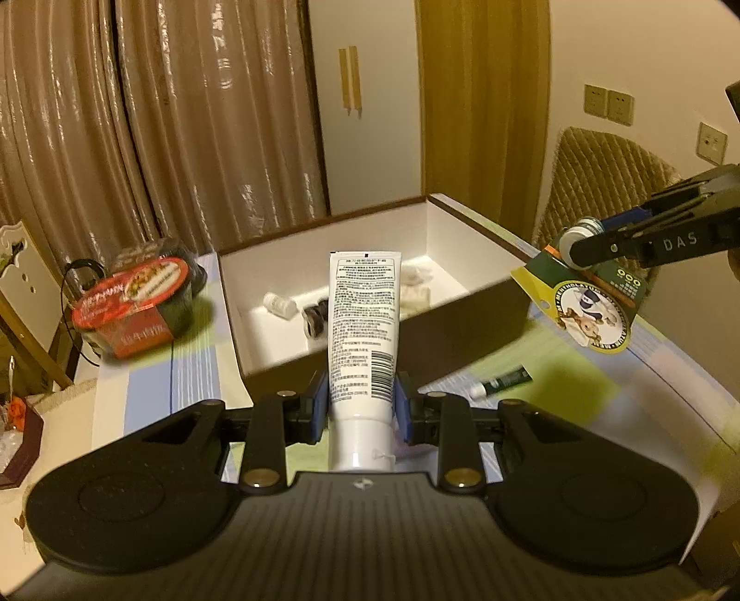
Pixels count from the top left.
Let me know whether the surface at (631, 277) is farther from the camera than 500mm.
(1) No
(2) Yes
Answer:
(1)
Identify whichever of the surface at (552, 160) and the surface at (358, 396) lies farther from the camera.
(1) the surface at (358, 396)
(2) the surface at (552, 160)
Answer:
(2)
Who is nearer to the camera, the surface at (194, 95) or the surface at (393, 377)?
(1) the surface at (194, 95)
(2) the surface at (393, 377)
Answer:
(2)
